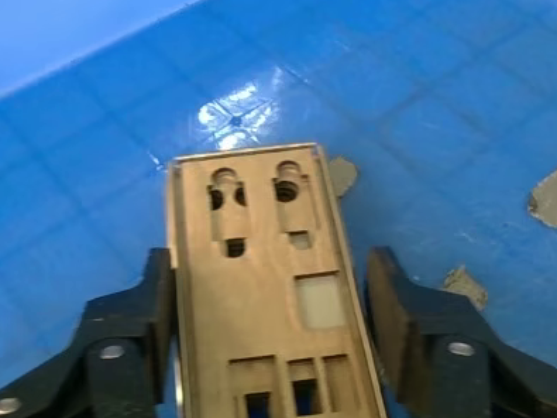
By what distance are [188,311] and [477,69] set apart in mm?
153

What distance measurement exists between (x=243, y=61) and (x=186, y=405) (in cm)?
14.5

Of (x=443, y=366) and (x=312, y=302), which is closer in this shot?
(x=443, y=366)

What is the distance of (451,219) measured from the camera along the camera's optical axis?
0.198m

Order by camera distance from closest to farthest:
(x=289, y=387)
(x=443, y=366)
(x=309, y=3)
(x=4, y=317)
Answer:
(x=443, y=366) → (x=289, y=387) → (x=4, y=317) → (x=309, y=3)

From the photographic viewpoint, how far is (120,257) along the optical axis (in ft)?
0.605

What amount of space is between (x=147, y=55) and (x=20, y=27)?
0.048m

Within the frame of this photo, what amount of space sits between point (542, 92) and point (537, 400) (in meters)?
0.160

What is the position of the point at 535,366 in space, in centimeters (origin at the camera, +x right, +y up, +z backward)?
(4.7, -2.9, -11.5)

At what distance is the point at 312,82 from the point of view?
0.236 meters

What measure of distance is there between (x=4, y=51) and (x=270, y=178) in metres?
0.112

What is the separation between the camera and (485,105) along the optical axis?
23.2 centimetres

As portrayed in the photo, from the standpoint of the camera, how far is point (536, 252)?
0.629ft

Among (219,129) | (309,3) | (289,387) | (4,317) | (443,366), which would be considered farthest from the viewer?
(309,3)

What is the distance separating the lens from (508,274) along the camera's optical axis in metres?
0.186

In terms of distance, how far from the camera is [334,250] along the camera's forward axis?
0.549 ft

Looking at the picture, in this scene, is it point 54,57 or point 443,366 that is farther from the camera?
point 54,57

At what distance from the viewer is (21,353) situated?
0.163 meters

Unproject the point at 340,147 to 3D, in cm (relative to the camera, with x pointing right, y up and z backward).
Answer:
(2.1, 2.1, -21.6)

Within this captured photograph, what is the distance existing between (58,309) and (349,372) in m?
0.085

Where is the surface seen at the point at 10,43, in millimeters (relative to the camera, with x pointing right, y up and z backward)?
(-96, 59, -216)

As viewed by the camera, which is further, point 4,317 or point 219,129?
point 219,129

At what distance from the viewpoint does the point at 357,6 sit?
0.266m
